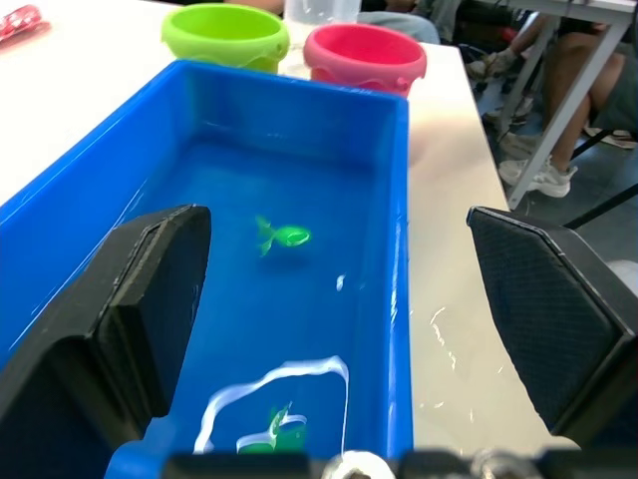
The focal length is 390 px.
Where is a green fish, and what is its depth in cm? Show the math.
Position in the image: (291, 237)
Edge pixels: (262, 236), (307, 229)
Size in pixels = sqrt((307 - 262)^2 + (236 - 229)^2) = 46 px
True size: about 2.9 cm
Distance = focal length * true size / size in pixels = 390 * 2.9 / 46 = 24.6 cm
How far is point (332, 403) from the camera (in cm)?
18.3
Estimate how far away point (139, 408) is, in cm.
6.4
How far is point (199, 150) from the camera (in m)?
0.332
